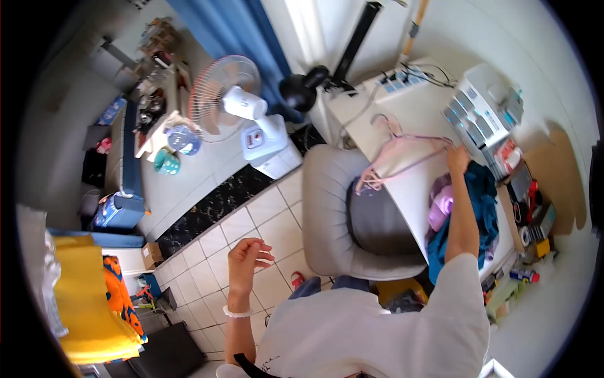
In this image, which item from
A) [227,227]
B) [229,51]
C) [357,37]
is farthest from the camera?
[227,227]

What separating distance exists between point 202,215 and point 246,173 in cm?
56.6

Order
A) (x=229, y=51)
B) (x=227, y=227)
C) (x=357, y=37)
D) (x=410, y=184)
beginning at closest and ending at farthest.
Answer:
(x=357, y=37) < (x=410, y=184) < (x=229, y=51) < (x=227, y=227)

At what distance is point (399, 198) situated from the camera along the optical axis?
0.55m

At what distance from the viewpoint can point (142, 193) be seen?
61.92 inches

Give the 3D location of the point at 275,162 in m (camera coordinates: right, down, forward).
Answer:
(-0.224, -0.164, 1.168)

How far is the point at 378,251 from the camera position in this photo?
0.82 metres

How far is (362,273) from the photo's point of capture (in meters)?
0.67

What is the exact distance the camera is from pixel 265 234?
139.3 centimetres

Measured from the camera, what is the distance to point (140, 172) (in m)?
1.51

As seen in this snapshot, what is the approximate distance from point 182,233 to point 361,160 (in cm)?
169.6

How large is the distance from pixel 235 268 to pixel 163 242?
192.2 cm

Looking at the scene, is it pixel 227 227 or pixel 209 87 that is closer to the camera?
pixel 209 87

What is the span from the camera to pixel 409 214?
539 mm

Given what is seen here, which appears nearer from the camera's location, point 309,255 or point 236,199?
point 309,255

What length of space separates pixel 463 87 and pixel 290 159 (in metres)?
1.03

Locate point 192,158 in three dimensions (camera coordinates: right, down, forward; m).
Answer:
(-1.123, -0.292, 1.554)

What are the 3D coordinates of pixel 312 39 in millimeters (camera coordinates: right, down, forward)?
(4, -474, 473)

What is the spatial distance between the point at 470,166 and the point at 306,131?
1.16 m

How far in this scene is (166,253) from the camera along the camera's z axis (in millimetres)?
1536

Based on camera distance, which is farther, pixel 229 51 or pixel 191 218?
pixel 191 218

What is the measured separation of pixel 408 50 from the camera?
1.963ft

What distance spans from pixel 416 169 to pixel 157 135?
76.57 inches
